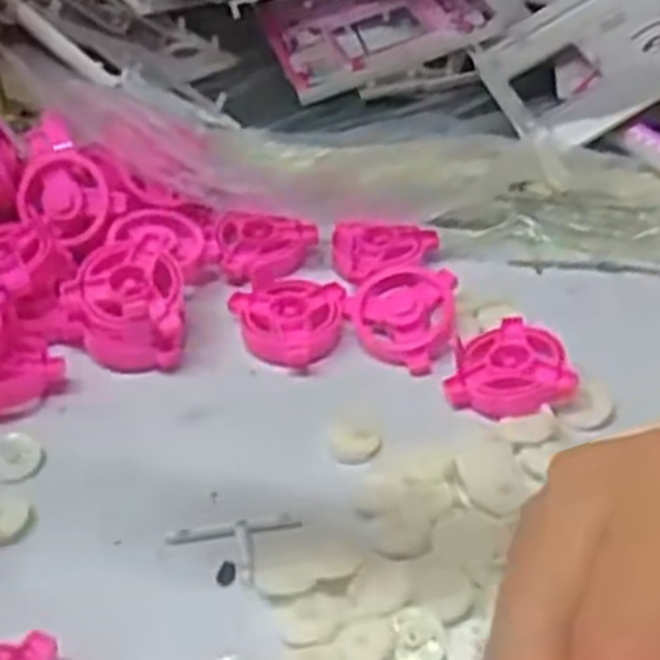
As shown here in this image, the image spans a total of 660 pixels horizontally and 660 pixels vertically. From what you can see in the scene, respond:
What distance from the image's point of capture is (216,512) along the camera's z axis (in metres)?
0.39

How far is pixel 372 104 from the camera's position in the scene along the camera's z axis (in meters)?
0.63

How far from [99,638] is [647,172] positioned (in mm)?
377

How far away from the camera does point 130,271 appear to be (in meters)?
0.46

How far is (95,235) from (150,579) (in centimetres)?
20.0

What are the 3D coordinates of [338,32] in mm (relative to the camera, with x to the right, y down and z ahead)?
(6, -206, 682)

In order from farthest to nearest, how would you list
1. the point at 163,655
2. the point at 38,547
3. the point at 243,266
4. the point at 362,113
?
the point at 362,113, the point at 243,266, the point at 38,547, the point at 163,655

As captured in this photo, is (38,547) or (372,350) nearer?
(38,547)

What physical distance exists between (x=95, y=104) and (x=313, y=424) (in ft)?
0.68

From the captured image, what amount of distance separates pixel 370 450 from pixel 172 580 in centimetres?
9.8

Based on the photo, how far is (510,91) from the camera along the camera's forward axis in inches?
24.73

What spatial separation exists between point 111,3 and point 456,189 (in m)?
0.33

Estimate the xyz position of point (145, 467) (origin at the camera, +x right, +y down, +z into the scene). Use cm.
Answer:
(-7.7, 5.7, 40.6)

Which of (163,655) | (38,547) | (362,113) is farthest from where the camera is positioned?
(362,113)

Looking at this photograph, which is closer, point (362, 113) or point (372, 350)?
point (372, 350)

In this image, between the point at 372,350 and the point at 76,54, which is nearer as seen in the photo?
the point at 372,350

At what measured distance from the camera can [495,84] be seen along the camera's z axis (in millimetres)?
638

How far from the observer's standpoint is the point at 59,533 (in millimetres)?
378

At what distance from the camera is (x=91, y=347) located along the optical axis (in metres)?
0.45

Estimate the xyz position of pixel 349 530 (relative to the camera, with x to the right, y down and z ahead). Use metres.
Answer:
(0.007, 0.078, 0.377)

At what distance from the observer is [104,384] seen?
0.45 m

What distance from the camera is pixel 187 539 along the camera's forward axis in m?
0.38

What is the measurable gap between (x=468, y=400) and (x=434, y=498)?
5.8 centimetres
